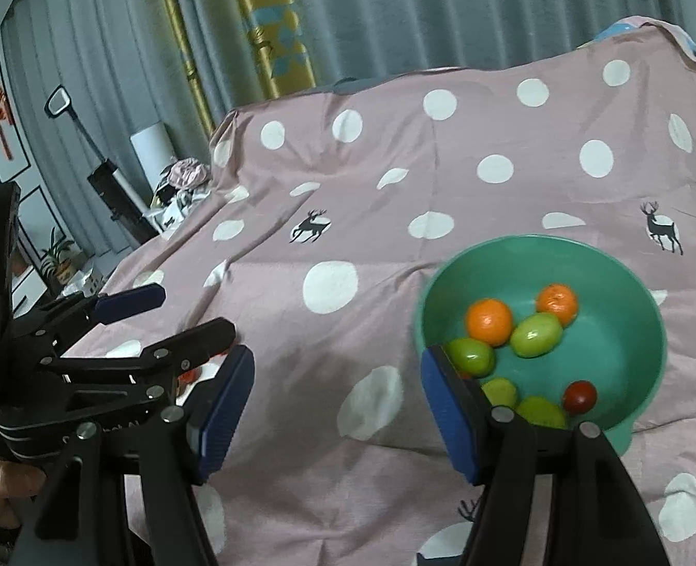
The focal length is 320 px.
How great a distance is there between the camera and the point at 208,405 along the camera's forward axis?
0.258 ft

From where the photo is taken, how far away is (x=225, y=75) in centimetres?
90.4

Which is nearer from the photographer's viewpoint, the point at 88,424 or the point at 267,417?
the point at 88,424

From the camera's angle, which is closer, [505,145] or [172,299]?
[172,299]

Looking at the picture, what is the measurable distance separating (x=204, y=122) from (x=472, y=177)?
1.119 meters

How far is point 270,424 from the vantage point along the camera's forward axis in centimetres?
26.4

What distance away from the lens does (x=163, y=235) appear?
0.617 meters

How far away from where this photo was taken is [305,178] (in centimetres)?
69.3

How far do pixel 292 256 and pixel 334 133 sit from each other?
1.091 feet

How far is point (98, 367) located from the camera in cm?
10.0

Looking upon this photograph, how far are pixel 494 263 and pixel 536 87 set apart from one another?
0.458 metres

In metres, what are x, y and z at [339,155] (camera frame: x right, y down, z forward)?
(-0.017, -0.275, 0.648)

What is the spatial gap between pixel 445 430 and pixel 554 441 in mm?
35

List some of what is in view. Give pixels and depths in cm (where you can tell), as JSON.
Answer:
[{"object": "pink cloth", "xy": [391, 201], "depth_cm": 52.6}, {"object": "green bowl", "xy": [645, 298]}]

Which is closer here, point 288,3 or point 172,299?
point 172,299

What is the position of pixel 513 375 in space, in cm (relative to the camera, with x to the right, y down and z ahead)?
(14.3, 8.1, 24.2)

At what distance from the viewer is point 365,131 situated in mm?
611

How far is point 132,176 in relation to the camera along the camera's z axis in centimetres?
136.0
